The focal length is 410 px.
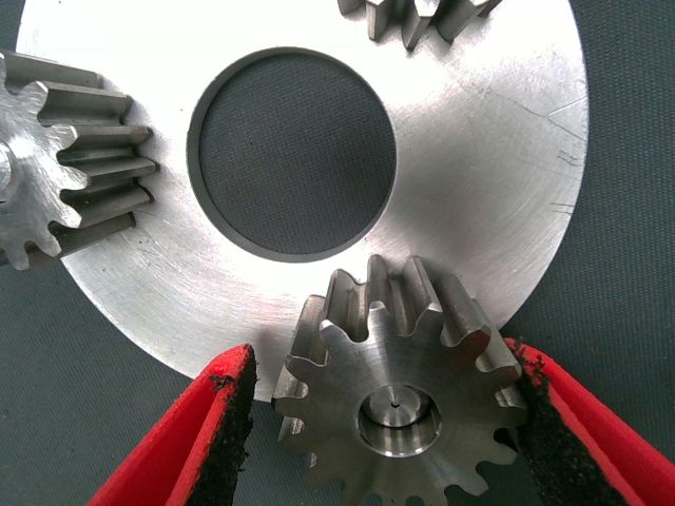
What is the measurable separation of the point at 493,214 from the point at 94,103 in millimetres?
91

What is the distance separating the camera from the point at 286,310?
0.358 feet

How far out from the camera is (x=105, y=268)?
0.11 meters

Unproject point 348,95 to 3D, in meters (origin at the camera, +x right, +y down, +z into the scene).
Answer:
(0.001, -0.037, 0.097)

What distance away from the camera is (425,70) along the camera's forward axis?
89 mm

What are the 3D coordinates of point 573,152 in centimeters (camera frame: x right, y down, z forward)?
(5.3, -2.2, 9.2)

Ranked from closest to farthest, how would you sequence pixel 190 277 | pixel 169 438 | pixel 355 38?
pixel 169 438, pixel 355 38, pixel 190 277

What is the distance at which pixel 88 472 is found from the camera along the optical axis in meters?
0.14

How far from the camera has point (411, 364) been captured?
0.249ft

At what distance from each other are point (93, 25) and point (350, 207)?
7.1 centimetres

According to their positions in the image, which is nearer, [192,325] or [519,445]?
[519,445]

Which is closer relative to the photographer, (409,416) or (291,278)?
(409,416)

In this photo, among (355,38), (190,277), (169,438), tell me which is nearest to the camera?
(169,438)

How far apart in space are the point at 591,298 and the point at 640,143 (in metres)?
0.04

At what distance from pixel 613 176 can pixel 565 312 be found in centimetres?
3.8

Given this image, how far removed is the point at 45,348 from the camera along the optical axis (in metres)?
0.13

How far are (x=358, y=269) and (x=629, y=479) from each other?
0.07 metres

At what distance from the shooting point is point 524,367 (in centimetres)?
8.0

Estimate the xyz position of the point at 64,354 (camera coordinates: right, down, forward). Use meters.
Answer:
(-0.088, 0.034, 0.127)

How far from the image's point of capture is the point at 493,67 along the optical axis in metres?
0.09

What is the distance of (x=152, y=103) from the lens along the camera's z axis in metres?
0.09

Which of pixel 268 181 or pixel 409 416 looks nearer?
pixel 409 416

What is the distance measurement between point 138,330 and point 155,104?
0.06 m
